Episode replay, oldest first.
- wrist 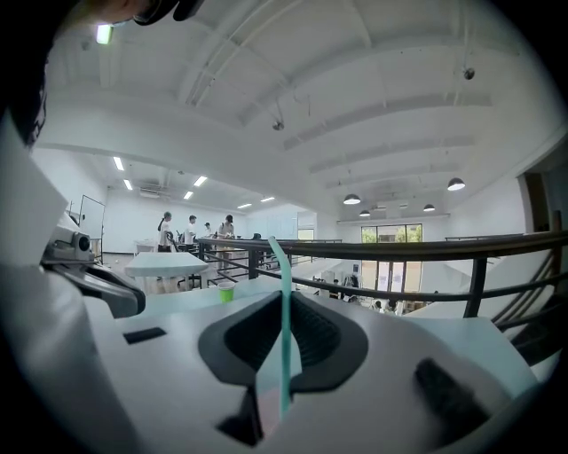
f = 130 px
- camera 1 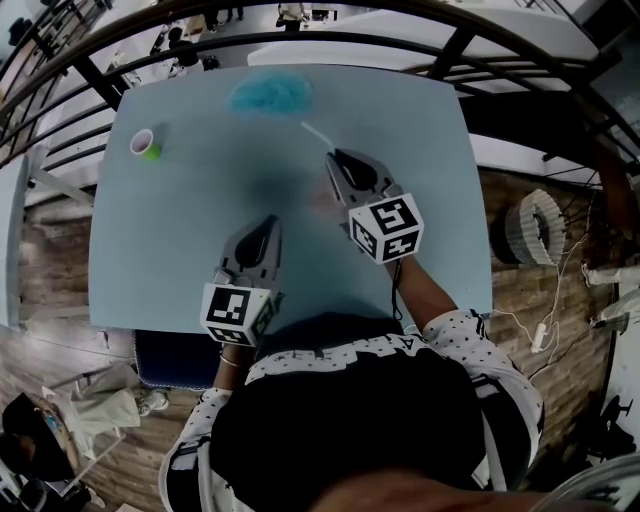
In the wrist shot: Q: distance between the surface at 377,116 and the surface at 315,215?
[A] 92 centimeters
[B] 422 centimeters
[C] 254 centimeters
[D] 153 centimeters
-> [B]
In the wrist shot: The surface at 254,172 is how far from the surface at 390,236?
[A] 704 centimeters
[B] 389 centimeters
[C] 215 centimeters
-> [A]
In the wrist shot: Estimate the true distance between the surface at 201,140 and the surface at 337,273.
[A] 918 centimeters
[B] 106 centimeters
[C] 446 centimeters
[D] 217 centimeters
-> [A]
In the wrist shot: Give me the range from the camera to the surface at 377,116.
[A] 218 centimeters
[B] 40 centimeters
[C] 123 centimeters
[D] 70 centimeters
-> [A]
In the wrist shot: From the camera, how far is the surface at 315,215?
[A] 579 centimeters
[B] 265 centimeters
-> [A]
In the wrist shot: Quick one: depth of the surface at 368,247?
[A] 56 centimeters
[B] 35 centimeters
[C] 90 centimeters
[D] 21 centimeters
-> [A]
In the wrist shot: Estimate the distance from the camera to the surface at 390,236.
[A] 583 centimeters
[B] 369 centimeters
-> [A]
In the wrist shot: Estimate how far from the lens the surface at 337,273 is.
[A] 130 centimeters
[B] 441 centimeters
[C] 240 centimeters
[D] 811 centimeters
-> [D]
